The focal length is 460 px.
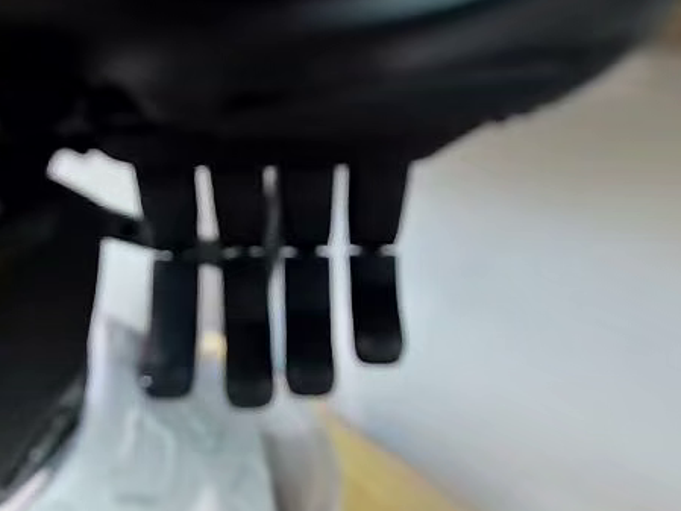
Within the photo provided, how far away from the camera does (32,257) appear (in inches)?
2.57

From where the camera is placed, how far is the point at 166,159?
7.6 centimetres

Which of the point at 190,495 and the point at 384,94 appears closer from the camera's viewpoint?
the point at 384,94

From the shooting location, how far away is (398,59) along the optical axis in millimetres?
50

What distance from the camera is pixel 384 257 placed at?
0.381 ft

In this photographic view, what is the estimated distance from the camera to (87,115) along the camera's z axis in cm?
6.3

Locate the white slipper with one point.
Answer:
(196, 492)

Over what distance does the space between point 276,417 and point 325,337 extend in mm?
72

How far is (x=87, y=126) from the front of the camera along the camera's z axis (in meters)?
0.065

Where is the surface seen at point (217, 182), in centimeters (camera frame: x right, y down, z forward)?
(-2.6, -1.5, 9.1)

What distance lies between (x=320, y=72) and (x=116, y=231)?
0.065m

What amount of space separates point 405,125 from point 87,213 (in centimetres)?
5.3

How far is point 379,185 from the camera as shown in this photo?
103 millimetres

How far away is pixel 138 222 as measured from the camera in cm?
10.5

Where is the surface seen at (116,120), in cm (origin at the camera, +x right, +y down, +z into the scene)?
(-3.3, -2.0, 6.5)

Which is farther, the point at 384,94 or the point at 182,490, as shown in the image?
the point at 182,490

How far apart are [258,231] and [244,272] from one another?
0.036 ft
